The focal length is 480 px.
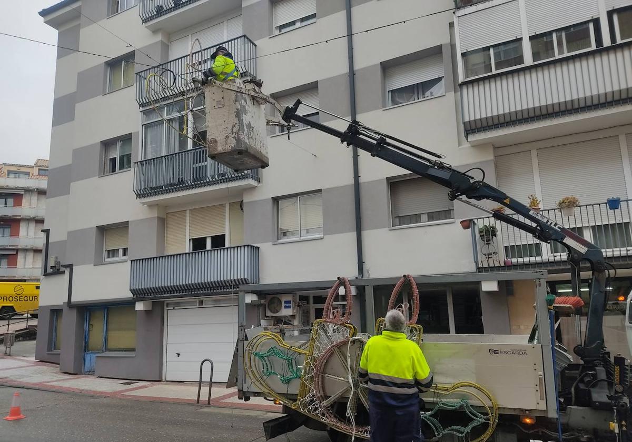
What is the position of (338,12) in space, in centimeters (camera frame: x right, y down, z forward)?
(63, -584, 1340)

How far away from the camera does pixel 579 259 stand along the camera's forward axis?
22.6 feet

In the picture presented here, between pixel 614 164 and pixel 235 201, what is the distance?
9.95 meters

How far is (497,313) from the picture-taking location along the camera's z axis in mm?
10180

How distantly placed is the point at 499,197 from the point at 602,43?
514 cm

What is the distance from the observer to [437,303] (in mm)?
10930

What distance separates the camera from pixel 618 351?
9117 millimetres

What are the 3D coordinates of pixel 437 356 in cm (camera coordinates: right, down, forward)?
(141, 157, 553)

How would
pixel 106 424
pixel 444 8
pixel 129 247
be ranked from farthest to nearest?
1. pixel 129 247
2. pixel 444 8
3. pixel 106 424

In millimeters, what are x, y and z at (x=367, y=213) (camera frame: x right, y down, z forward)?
(1328, -195, 12227)

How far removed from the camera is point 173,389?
42.7 ft

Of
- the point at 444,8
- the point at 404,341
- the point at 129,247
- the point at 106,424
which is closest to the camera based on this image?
the point at 404,341

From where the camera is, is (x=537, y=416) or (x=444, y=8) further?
(x=444, y=8)

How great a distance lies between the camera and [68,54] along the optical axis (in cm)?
1966

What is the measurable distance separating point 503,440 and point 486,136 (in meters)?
7.06

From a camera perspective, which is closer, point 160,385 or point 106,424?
point 106,424

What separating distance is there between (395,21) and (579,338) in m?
8.78

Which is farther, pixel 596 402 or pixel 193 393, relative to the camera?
pixel 193 393

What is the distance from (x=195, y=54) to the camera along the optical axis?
15.5 metres

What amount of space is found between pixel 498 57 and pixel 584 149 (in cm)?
278

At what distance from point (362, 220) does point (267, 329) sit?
5.69 meters

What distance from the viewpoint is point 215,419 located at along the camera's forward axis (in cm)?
949

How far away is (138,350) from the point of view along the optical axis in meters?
15.0
